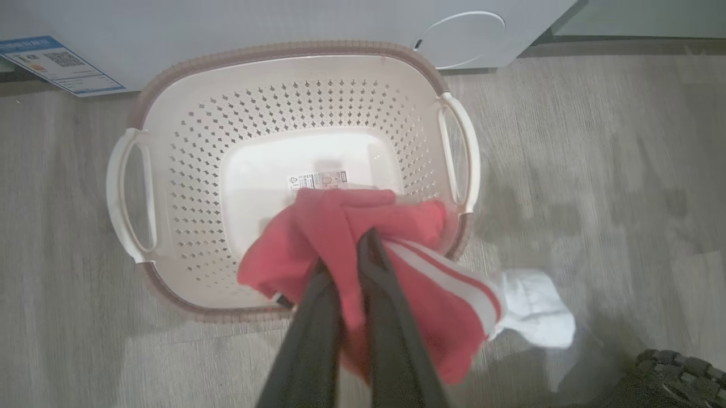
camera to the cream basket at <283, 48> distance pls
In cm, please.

Maybe 26.8 cm.

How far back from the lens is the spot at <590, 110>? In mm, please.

Depth: 471 mm.

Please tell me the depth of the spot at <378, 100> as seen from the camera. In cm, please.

About 33.8 cm.

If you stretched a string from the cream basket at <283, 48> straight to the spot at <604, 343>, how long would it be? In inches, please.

Straight line: 24.4 in.

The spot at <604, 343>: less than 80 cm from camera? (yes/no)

Yes.

